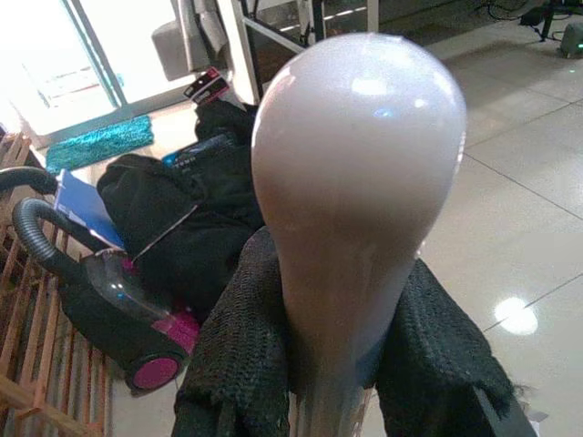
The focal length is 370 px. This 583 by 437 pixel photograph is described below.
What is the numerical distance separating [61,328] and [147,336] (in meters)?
0.159

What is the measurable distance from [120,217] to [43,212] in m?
0.133

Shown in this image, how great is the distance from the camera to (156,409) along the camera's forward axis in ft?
2.549

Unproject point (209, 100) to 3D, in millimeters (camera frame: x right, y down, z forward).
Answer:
(-262, -358, 1133)

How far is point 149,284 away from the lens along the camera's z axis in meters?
0.728

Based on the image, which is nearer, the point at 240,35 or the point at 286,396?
the point at 286,396

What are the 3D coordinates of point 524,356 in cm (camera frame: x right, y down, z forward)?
(44.8, 27.0, 73.0)

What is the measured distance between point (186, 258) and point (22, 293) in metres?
0.284

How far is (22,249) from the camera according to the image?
66.6 centimetres

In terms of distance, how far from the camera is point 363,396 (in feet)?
0.251

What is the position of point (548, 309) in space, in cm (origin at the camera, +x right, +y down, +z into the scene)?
(54.5, 19.7, 80.1)

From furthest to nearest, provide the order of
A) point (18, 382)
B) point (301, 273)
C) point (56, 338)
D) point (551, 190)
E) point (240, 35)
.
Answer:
point (240, 35), point (551, 190), point (56, 338), point (18, 382), point (301, 273)

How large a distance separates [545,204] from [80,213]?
1.155 metres

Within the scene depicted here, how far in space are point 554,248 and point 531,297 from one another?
179 mm

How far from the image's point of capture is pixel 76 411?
26.45 inches

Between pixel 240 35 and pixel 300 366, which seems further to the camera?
pixel 240 35

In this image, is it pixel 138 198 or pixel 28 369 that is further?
pixel 138 198

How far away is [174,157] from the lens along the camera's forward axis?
103.5cm

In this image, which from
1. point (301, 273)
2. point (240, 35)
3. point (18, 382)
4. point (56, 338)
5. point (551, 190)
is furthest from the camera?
point (240, 35)

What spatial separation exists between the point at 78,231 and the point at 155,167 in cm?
20.2

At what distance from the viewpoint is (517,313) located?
804 millimetres

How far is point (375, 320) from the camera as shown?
59 millimetres

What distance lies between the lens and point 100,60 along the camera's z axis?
1740mm
